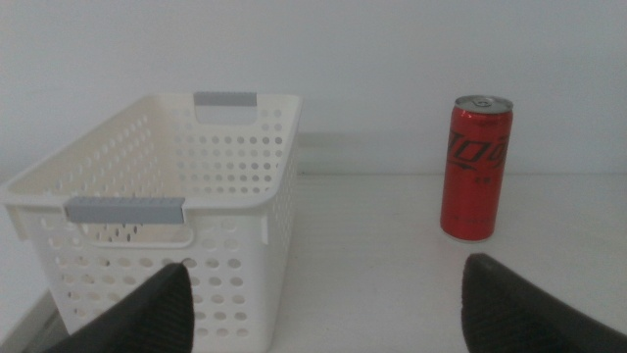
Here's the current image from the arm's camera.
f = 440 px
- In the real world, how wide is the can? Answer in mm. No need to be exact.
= 53
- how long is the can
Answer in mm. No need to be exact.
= 148
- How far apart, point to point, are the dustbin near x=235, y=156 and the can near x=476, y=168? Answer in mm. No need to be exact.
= 278
